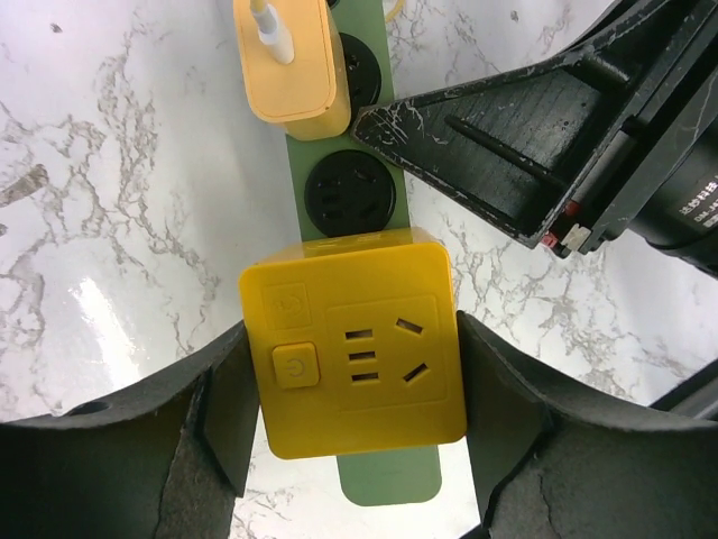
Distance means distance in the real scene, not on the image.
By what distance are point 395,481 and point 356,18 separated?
7.70 inches

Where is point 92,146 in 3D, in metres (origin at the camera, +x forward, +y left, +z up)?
(0.201, 0.126, 0.057)

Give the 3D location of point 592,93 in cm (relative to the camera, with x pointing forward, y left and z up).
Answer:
(14.8, -7.7, 6.0)

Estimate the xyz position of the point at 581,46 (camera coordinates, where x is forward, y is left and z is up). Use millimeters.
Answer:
(139, -69, 72)

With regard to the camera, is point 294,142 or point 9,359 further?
point 9,359

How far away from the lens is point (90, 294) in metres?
0.207

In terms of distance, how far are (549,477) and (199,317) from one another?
0.192 meters

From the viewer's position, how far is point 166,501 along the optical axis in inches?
2.87

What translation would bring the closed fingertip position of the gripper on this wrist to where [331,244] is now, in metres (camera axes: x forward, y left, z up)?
(0.002, 0.010, 0.028)

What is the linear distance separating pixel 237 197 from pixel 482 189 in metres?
0.127

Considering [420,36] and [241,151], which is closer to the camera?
[241,151]

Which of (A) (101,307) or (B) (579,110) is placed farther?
(A) (101,307)

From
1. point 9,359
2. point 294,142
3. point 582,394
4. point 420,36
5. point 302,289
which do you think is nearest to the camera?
point 582,394

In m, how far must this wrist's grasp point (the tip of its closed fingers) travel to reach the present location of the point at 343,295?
0.033

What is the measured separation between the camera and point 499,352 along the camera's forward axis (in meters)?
0.106

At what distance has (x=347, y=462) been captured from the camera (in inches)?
7.51

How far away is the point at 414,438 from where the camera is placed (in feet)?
0.404

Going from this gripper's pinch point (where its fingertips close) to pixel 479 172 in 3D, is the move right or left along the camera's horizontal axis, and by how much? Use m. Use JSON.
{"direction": "right", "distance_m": 0.044}

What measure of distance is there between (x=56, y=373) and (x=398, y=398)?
6.95 inches

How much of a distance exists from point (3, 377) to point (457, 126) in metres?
0.226

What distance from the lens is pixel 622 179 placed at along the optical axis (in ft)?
0.492

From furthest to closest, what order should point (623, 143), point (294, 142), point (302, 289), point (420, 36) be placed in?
point (420, 36) > point (294, 142) > point (623, 143) > point (302, 289)

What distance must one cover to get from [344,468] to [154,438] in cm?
13.9

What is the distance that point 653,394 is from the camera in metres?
0.354

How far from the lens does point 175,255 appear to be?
0.717ft

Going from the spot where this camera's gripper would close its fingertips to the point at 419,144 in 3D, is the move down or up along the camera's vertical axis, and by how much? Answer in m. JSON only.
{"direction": "up", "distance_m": 0.066}

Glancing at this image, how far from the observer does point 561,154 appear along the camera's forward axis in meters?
0.154
